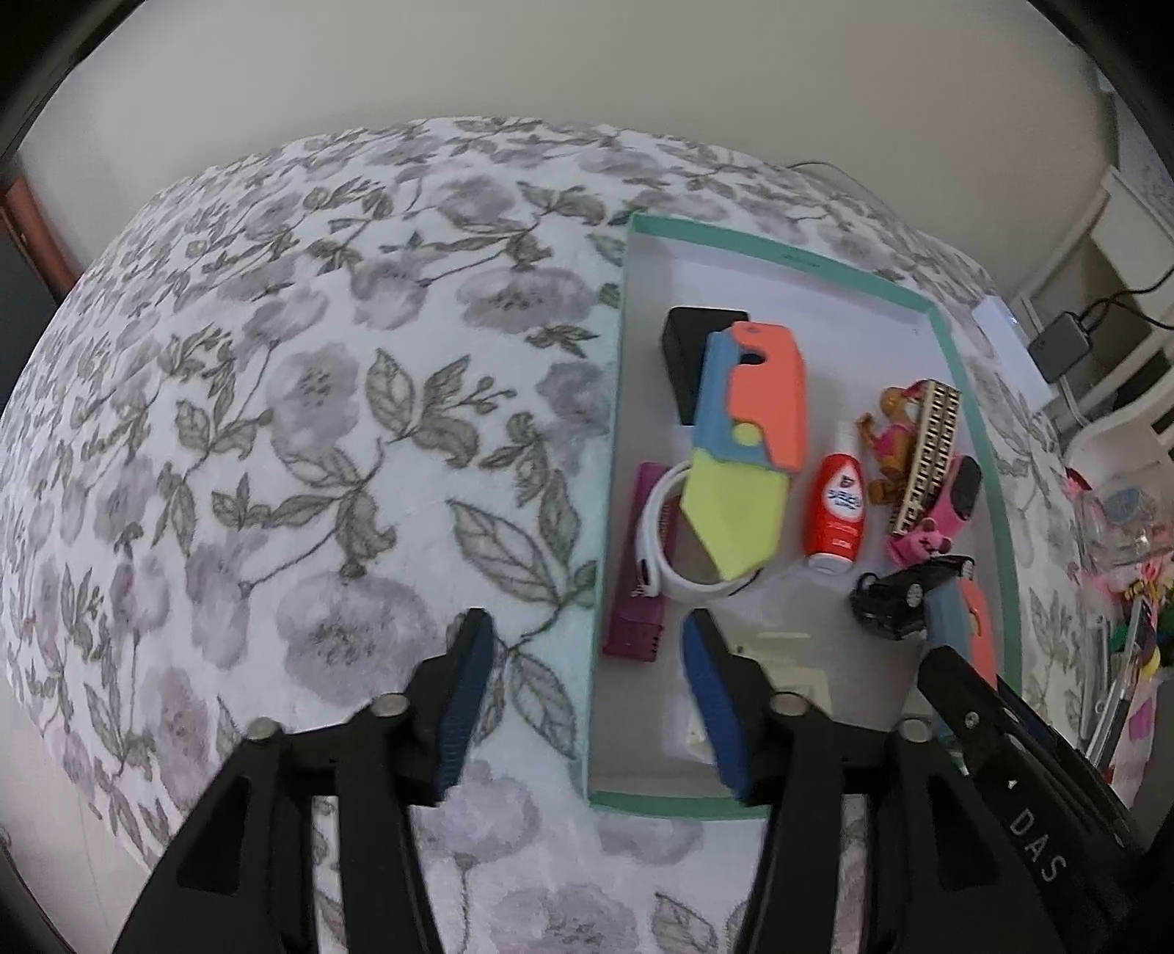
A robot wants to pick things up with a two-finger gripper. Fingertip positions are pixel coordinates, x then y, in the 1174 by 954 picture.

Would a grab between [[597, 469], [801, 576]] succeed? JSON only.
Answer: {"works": true}

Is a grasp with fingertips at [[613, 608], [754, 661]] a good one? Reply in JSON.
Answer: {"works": false, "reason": "slips"}

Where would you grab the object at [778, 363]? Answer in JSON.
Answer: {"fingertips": [[635, 457], [790, 525]]}

